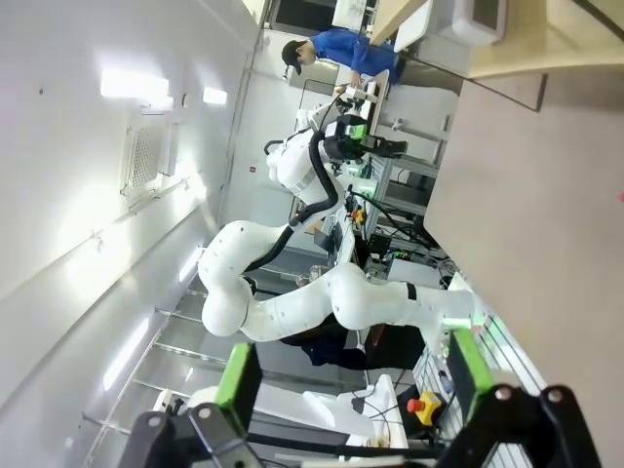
I need to know: is pixel x=50, y=201 nearer the camera than pixel x=488, y=18 is?
[a] No [b] Yes

a

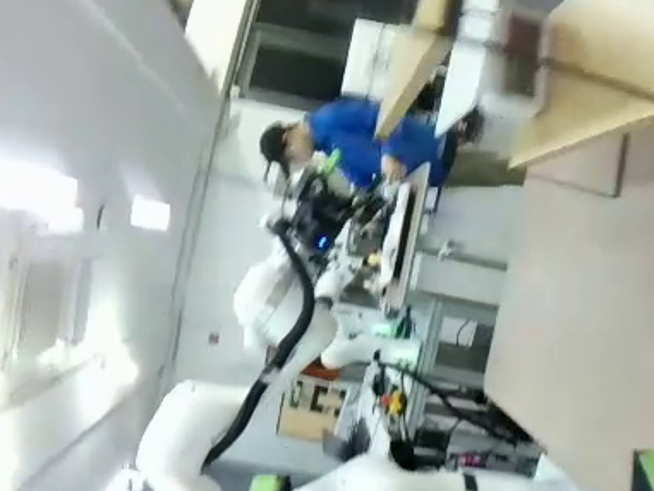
I need to know: is pixel x=309, y=284 nearer the camera than pixel x=213, y=218 is?
[a] Yes [b] No

a

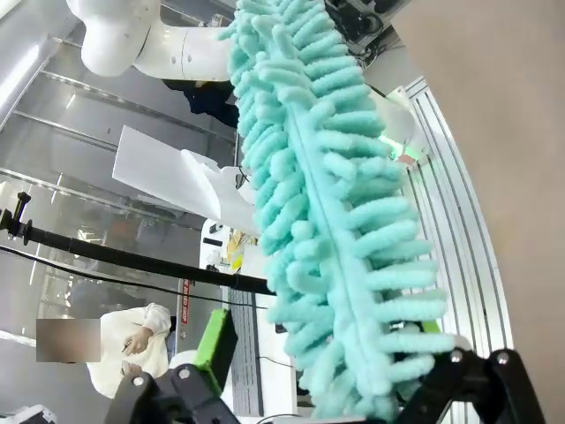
I need to know: is pixel x=470, y=135 nearer the camera than pixel x=72, y=231 is?
[a] No [b] Yes

b

